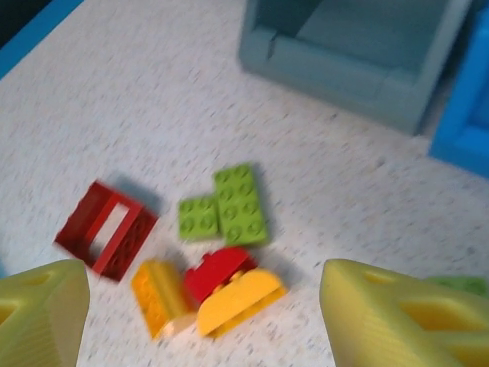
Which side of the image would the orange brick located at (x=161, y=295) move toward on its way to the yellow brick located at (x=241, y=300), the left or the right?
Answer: right
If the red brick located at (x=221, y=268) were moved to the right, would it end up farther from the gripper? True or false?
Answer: true
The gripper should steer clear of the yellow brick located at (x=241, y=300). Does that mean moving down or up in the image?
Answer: up
